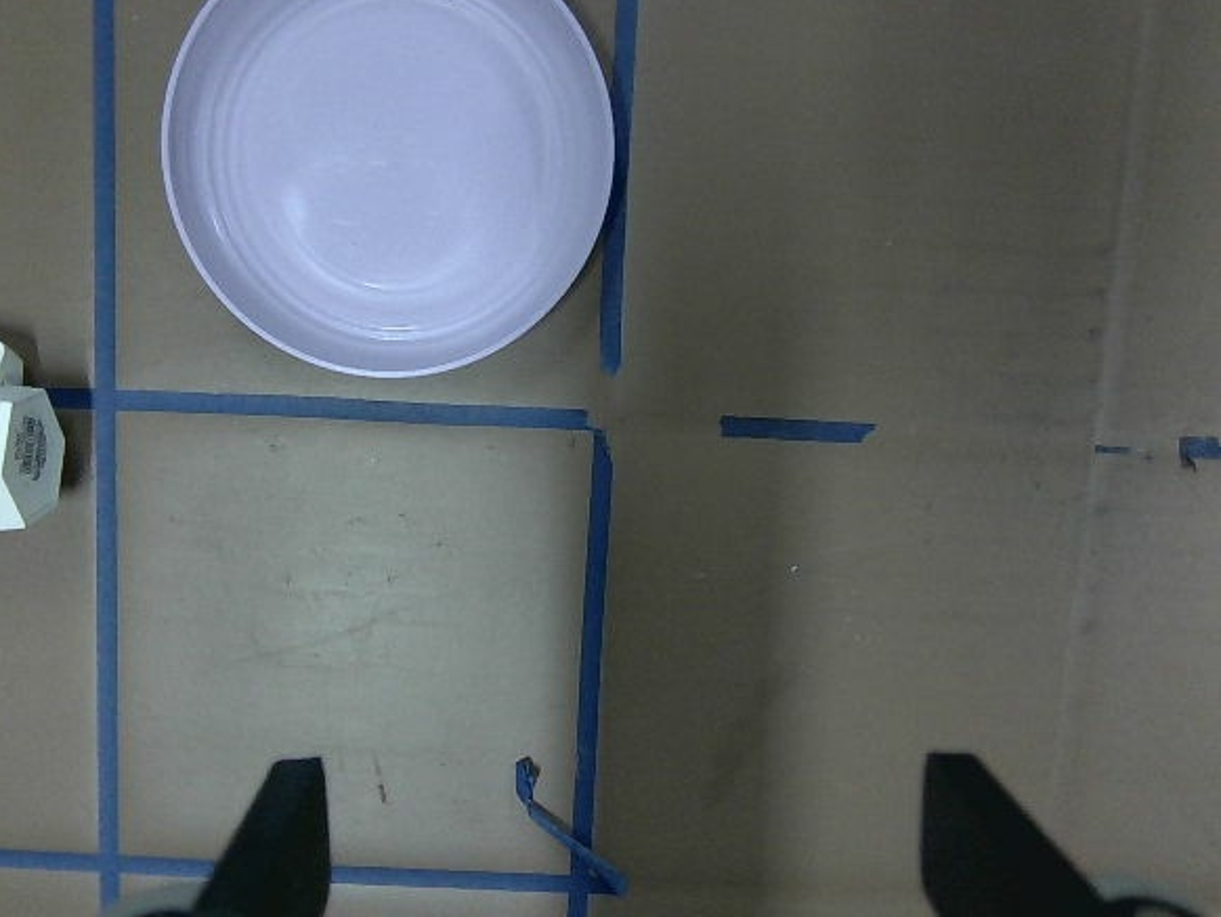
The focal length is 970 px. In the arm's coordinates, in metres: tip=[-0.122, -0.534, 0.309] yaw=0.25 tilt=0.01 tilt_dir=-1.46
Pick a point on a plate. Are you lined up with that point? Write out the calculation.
Plate: at (389, 131)
Where the gripper would land: (582, 461)
Gap right in the picture ≈ -0.087 m
Gap up in the picture ≈ 0.156 m
Picture right, in the arm's axes = (cos(yaw), sin(yaw)) = (cos(0.25), sin(0.25)) = (0.969, 0.247)
Picture up, in the arm's axes = (-sin(yaw), cos(yaw)) = (-0.247, 0.969)
Move = gap right · picture right + gap up · picture up = -0.087 · (0.969, 0.247) + 0.156 · (-0.247, 0.969) = (-0.123, 0.130) m
Goal = tip + move = (-0.122, -0.534) + (-0.123, 0.130) = (-0.245, -0.404) m
Distance to move = √((-0.123)² + 0.130²) = 0.179 m
Lined up (within 0.02 m)? 0.179 ≥ 0.02, so no
